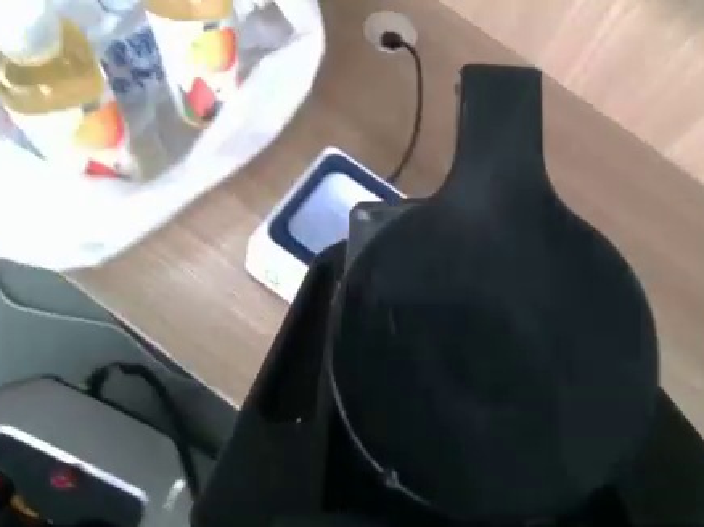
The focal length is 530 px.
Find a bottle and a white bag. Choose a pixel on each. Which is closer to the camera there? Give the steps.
Bottle: at (42, 66), depth ≈ 31.9 cm
White bag: at (53, 219), depth ≈ 37.7 cm
Compare the depths: 31.9 < 37.7
Answer: bottle
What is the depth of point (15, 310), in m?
1.03
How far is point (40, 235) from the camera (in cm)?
38.5
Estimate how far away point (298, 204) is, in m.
0.43
